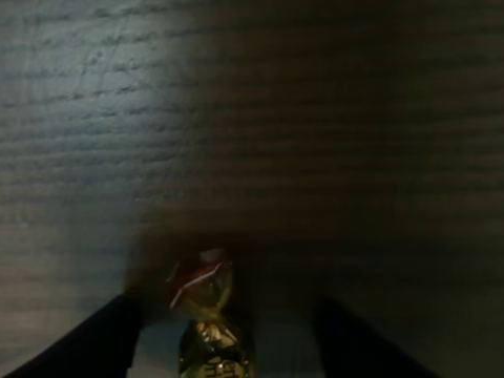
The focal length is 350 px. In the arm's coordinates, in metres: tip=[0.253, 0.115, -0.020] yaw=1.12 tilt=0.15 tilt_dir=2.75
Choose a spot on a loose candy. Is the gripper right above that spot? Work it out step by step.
Loose candy: pixel (208, 314)
Where the gripper would land: (231, 297)
Gap right in the image ~ -0.006 m
Gap up in the image ~ 0.007 m (measured parallel to the ground, though from here the point appears below the landing spot)
Image right, in the arm's axes = (cos(yaw), sin(yaw)) = (cos(1.12), sin(1.12)) = (0.436, 0.900)
Image up, in the arm's axes = (-sin(yaw), cos(yaw)) = (-0.900, 0.436)
Move = gap right * image right + gap up * image up = -0.006 * (0.436, 0.900) + 0.007 * (-0.900, 0.436) = (-0.009, -0.002) m
Target = tip + move = (0.253, 0.115) + (-0.009, -0.002) = (0.244, 0.113) m
Length of the move = sqrt((-0.009)**2 + (-0.002)**2) = 0.009 m
Lined up (within 0.02 m)? 0.009 < 0.02, so yes
